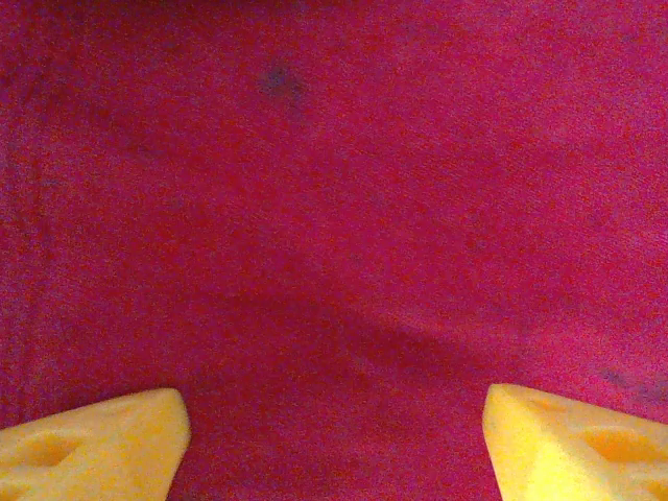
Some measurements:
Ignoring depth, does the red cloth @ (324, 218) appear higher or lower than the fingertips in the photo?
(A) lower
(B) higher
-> (B) higher
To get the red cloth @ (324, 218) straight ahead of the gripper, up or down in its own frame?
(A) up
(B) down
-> (A) up
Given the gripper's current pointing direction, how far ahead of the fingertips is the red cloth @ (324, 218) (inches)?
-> 0.5 inches
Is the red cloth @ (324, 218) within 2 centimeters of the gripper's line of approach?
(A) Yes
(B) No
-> (B) No
